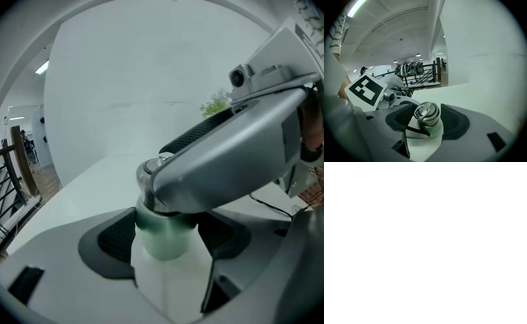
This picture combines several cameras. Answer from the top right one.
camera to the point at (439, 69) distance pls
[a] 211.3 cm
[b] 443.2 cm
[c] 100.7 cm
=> a
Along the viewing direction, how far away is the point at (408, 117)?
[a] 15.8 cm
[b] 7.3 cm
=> b
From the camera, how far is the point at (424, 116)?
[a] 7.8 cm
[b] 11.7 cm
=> a
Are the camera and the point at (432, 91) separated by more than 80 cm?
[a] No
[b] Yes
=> a
